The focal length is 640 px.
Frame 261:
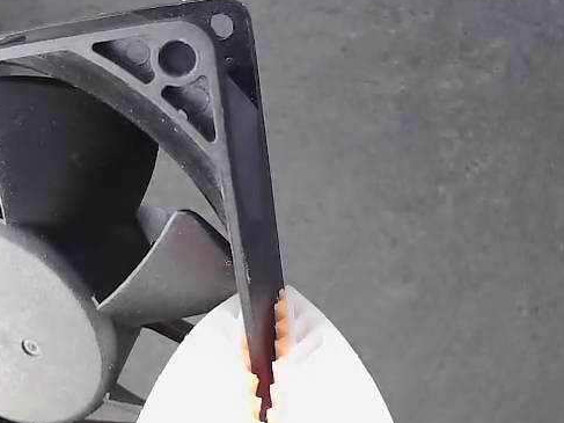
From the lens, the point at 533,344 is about 9 inches away.
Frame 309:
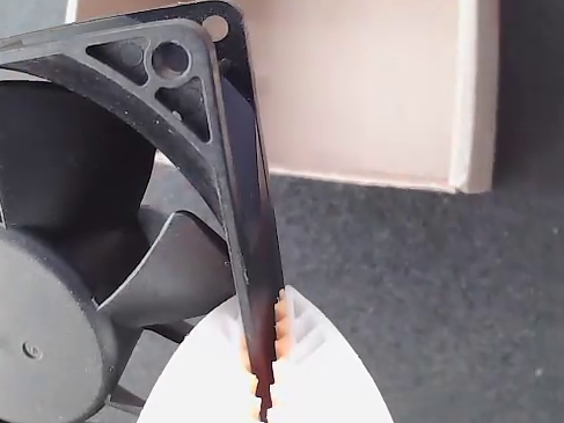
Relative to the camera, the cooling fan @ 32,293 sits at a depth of 5 inches.
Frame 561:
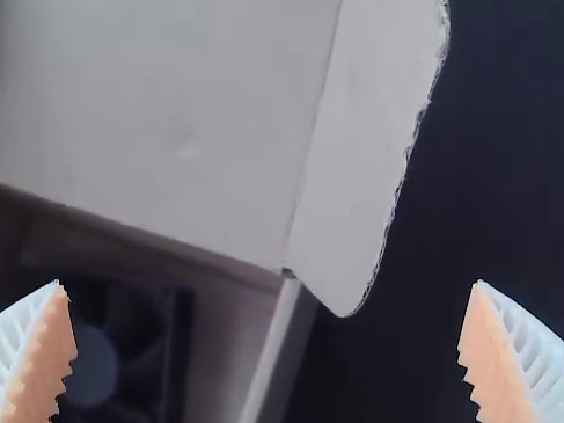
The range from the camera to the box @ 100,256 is 13 inches.
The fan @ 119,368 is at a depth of 11 inches.
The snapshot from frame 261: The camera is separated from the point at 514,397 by 9 inches.
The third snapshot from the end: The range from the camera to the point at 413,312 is 9 inches.
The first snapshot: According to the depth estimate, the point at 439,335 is 9 inches from the camera.
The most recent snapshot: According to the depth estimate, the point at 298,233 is 8 inches from the camera.
